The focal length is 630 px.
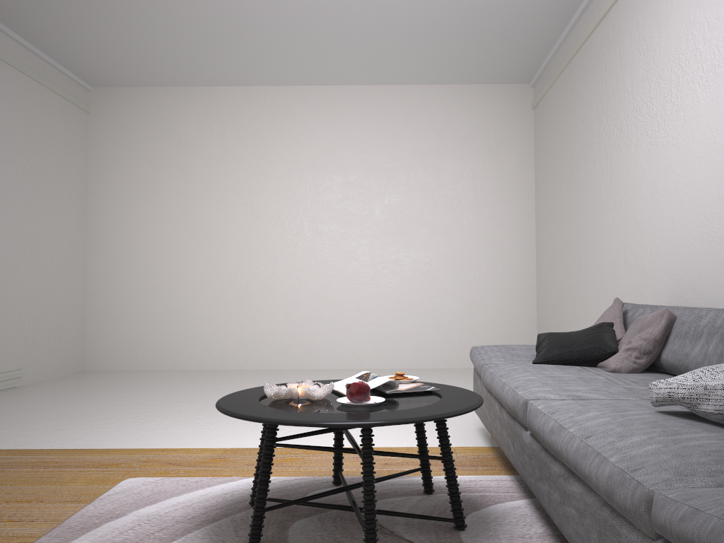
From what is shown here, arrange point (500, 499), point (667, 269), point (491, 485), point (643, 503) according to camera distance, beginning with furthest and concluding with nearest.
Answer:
point (667, 269) → point (491, 485) → point (500, 499) → point (643, 503)

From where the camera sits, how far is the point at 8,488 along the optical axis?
8.69ft

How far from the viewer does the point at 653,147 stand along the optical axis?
12.8 feet

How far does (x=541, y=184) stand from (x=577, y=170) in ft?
4.26

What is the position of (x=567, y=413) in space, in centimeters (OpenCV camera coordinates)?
(56, 44, 194)

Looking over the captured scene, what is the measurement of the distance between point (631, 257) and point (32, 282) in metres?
5.35

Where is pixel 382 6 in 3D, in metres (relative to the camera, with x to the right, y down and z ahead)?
(-0.04, -2.20, 5.19)

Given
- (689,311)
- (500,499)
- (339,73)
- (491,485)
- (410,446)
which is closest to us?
(500,499)

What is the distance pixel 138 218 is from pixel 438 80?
3716mm

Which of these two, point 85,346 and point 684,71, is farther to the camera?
point 85,346

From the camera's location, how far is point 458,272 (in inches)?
277

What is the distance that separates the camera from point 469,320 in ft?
23.0

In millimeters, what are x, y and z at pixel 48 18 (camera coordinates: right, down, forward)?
(-2911, -2178, 5383)

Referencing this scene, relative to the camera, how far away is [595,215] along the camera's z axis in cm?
500

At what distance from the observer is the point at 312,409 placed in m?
2.04

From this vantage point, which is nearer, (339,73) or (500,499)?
(500,499)

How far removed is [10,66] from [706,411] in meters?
6.27

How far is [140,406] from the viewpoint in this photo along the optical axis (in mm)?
4695

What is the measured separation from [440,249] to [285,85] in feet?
8.40

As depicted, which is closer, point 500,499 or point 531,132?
point 500,499

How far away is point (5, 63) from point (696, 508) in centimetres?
643

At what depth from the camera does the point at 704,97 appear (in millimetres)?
3262

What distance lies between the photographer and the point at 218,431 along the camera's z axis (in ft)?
12.4
